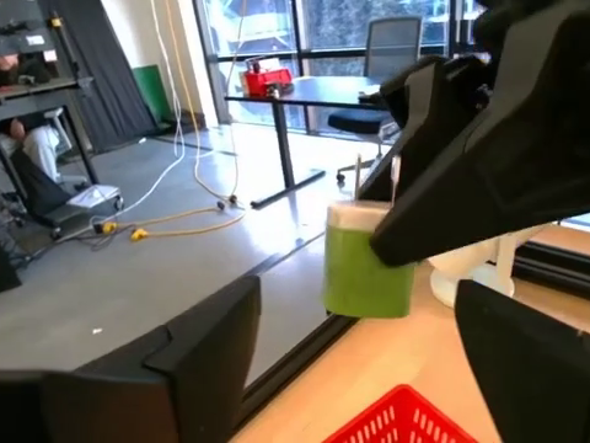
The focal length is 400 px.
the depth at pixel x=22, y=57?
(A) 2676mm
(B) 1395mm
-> (A) 2676mm
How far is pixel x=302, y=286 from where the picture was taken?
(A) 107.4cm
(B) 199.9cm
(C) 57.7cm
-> (B) 199.9cm
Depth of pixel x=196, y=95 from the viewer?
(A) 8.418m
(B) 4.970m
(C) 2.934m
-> (B) 4.970m
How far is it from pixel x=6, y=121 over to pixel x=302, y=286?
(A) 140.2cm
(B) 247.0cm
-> (B) 247.0cm
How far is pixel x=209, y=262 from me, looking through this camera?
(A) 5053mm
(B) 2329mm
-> (B) 2329mm
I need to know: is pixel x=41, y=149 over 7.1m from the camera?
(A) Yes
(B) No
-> (B) No
